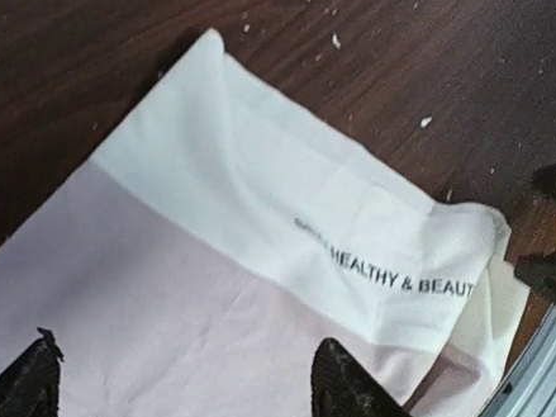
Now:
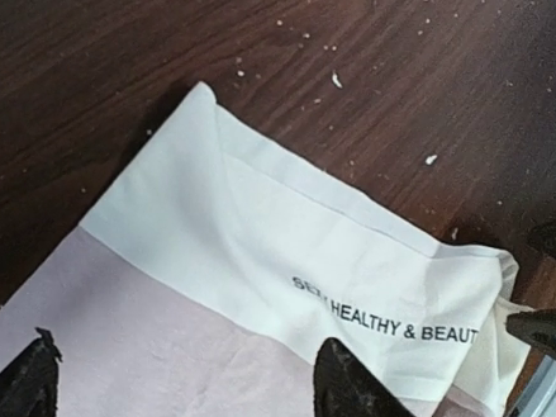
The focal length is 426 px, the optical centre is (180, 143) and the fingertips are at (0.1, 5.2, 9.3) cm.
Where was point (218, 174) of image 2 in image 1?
[226, 117]
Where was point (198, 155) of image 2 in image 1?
[207, 98]
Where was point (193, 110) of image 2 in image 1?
[202, 56]
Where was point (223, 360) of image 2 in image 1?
[226, 301]
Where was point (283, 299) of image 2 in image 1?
[285, 241]
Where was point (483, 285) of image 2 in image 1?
[477, 243]
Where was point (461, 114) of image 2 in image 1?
[455, 83]
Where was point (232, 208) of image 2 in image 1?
[238, 149]
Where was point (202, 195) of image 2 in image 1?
[209, 135]
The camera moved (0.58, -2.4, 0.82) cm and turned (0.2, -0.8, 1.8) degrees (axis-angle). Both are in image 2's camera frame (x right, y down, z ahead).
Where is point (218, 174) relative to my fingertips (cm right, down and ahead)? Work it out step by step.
Same point in image 1: (226, 117)
Lens distortion: small
Without the rotation = (226, 117) rotated by (-0.2, 0.8, -1.8) degrees = (231, 117)
Shift in y = 117 - 174 = -57 px
Pixels from centre = 117 - 143 = -26 px
Depth = (focal length × move down - pixels from centre × move ahead) / shift = (426 × (-2.4) - (-26) × 0.82) / (-57) = (-1022.4 - (-21.32)) / (-57) = -1001.08 / (-57) = 17.6 cm
Right of the camera = (x - centre x) × depth / focal length = (218 - 180) × 17.6 / 426 = 1.6 cm
Down from the camera = (y - centre y) × depth / focal length = (174 - 143) × 17.6 / 426 = 1.3 cm
From the fingertips = (right, down, depth) - fingertips = (1.6, 1.3, 17.6) - (0.1, 5.2, 9.3) = (1.5, -3.9, 8.3) cm
Between the fingers? no
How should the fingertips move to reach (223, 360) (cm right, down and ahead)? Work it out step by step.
Same point in image 1: (226, 301)
Lens distortion: too large to triangulate
Depth ≈ 16.3 cm
Right of the camera ≈ 1.8 cm
Down from the camera ≈ 9.1 cm
From the fingertips = (right, down, depth) - fingertips = (1.8, 9.1, 16.3) - (0.1, 5.2, 9.3) = (1.7, 3.9, 7.0) cm
Between the fingers? no
